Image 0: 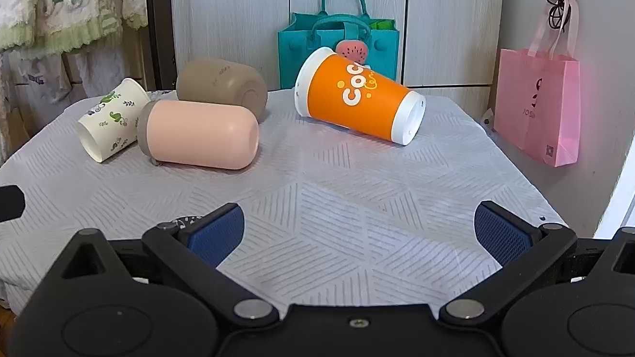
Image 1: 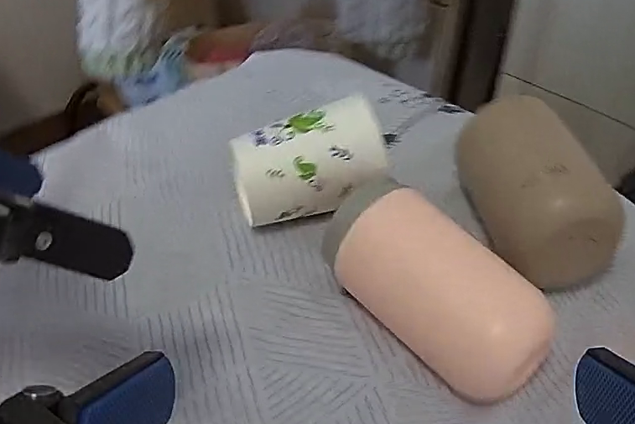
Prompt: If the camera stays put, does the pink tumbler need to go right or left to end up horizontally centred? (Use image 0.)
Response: right

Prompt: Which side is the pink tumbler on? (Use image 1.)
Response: right

